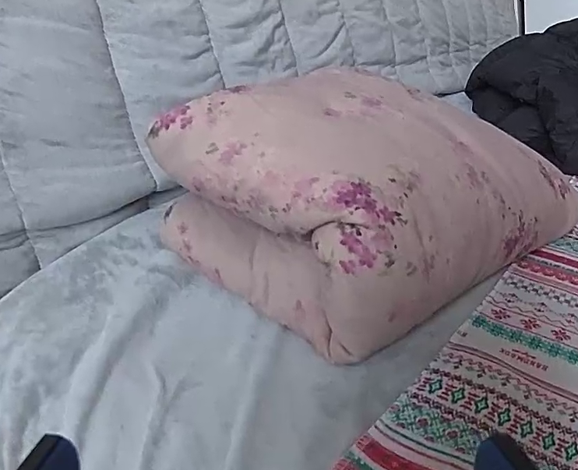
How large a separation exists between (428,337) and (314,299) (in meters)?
0.107

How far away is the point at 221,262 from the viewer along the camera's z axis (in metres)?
0.391

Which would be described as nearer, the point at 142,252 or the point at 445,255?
the point at 445,255

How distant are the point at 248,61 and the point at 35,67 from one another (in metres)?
0.263

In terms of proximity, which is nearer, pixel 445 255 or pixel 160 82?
pixel 445 255

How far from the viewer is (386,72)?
31.33 inches

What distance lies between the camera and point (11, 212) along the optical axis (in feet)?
1.237

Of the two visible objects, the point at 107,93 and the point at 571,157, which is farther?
the point at 571,157

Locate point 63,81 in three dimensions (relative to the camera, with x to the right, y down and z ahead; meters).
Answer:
(-0.205, -0.150, 0.400)

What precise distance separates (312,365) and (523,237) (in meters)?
0.218

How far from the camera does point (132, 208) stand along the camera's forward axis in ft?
1.525

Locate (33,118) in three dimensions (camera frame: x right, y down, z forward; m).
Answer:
(-0.225, -0.112, 0.383)

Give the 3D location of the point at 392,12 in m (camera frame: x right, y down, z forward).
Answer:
(0.188, -0.417, 0.816)

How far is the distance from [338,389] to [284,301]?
2.96 inches

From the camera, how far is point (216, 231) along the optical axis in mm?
385

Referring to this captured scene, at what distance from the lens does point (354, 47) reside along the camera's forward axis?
2.366 ft

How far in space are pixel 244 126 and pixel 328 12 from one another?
0.426m

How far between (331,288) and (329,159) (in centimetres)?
9.0

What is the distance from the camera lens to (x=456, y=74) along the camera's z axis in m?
1.022

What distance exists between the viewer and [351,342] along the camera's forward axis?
0.314 meters

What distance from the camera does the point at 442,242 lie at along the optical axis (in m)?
0.329
